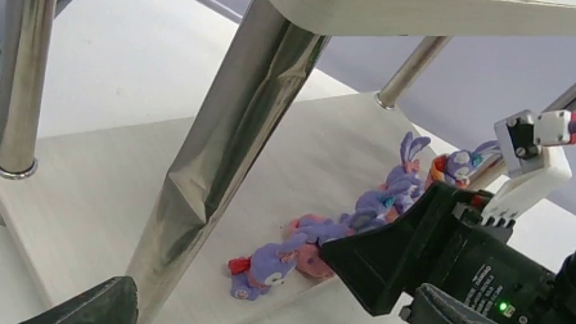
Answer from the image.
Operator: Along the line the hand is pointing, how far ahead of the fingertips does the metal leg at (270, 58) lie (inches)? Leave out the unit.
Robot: 1.9
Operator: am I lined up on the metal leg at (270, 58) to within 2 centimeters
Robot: No
